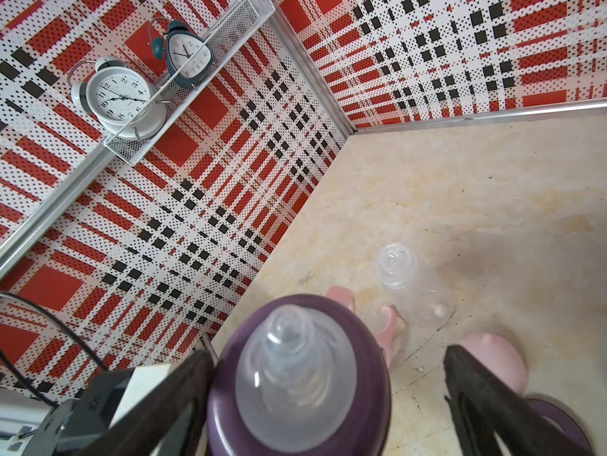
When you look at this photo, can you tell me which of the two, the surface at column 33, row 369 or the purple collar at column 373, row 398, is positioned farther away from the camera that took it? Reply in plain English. That's the surface at column 33, row 369.
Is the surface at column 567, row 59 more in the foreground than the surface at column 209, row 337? Yep
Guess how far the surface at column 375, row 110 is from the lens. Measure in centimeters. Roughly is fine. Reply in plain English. 74 cm or so.
